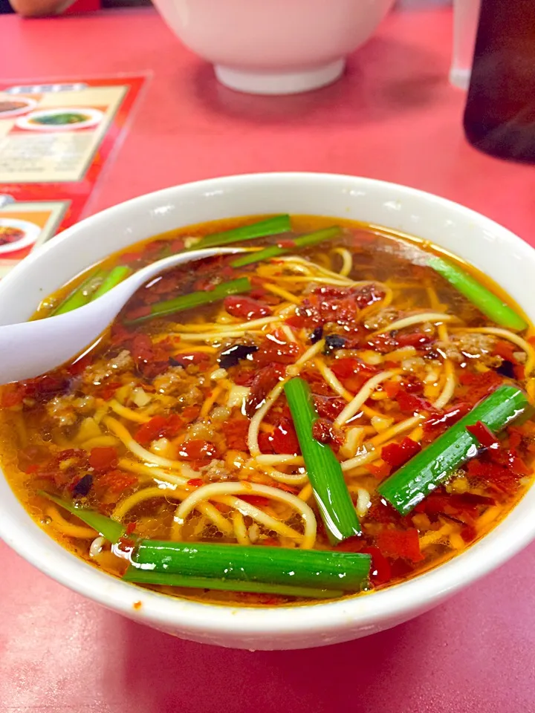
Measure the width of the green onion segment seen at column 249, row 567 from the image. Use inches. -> About 0.4in.
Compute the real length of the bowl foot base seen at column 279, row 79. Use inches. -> I make the bowl foot base seen at column 279, row 79 about 2.8in.
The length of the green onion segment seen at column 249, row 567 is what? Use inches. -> I make the green onion segment seen at column 249, row 567 about 2.4in.
